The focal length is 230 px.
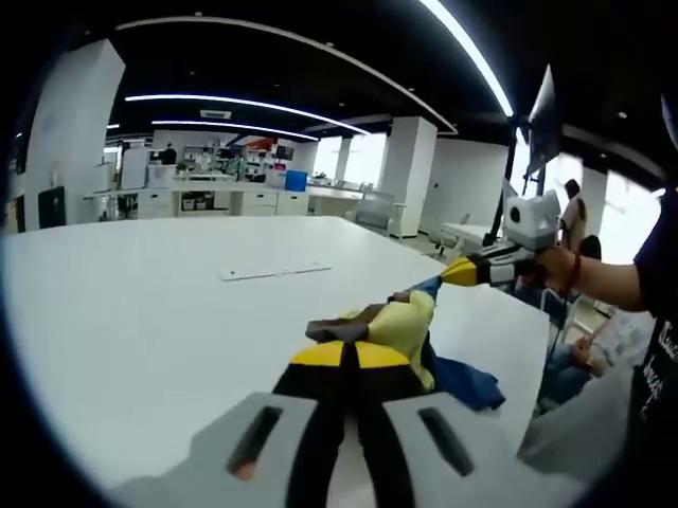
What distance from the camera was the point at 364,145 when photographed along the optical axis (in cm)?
587.1

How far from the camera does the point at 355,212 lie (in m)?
3.126

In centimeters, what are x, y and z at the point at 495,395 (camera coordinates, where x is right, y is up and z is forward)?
(20.5, -20.4, 20.5)

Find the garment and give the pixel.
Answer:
[408, 328]

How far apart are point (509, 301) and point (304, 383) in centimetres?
73.4

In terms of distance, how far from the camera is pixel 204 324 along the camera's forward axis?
29.1cm

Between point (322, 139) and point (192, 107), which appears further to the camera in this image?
point (322, 139)

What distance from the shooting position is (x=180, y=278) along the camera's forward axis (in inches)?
15.15

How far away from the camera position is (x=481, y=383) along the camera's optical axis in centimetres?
23.4

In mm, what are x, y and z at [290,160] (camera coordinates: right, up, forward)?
(-1481, 2298, 5421)

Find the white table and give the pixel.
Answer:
(139, 318)

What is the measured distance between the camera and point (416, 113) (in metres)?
4.105

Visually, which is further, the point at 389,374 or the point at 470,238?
the point at 470,238

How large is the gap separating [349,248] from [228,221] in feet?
1.760

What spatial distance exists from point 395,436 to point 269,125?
23.830 ft

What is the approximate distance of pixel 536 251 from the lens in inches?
8.40

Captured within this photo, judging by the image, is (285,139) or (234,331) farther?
(285,139)

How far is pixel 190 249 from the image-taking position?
533 mm

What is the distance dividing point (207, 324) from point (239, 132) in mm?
7031
